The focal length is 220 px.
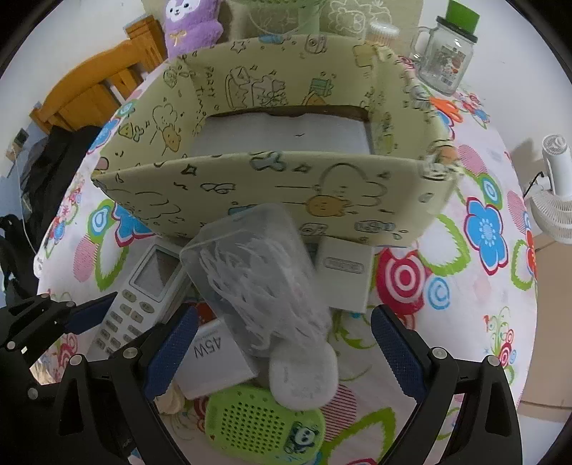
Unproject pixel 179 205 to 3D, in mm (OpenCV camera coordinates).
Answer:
(-59, -22, 113)

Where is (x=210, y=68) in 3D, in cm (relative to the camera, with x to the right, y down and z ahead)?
(-7.1, -16.9, 15.1)

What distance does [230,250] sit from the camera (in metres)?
0.110

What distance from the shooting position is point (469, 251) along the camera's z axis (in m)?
0.156

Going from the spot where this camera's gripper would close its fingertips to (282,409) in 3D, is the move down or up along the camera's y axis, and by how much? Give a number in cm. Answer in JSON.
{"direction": "down", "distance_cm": 8.1}

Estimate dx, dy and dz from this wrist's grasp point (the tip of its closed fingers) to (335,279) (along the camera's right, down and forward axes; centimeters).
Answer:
(3.2, -1.4, 0.7)

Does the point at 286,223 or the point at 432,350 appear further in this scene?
the point at 286,223

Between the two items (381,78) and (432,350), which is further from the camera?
(381,78)

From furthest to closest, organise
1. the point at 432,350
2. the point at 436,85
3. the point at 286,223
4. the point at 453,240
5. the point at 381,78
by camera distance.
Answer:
the point at 436,85
the point at 453,240
the point at 381,78
the point at 286,223
the point at 432,350

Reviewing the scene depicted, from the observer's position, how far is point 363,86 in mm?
160

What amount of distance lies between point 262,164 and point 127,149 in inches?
4.12

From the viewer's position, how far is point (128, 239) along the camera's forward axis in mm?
183

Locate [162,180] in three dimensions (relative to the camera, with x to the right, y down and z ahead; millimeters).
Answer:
(-57, -30, 89)

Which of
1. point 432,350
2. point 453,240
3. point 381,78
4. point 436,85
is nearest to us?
point 432,350

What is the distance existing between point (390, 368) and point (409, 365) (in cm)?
8.9

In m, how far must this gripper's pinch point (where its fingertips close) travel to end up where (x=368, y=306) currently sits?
0.067

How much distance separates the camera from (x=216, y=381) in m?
0.120

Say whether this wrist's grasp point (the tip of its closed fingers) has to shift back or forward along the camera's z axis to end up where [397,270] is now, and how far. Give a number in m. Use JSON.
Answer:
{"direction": "forward", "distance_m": 0.029}

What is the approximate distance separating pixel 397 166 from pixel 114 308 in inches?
7.51

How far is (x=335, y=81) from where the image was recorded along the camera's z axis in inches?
6.32

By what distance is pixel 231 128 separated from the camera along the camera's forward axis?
0.663 ft

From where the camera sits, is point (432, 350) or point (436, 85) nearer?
point (432, 350)

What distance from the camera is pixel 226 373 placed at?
4.78 inches

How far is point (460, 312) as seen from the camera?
0.462 feet

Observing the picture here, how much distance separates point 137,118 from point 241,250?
12.3cm

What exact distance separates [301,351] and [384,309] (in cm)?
6.1

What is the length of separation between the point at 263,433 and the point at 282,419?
20 mm
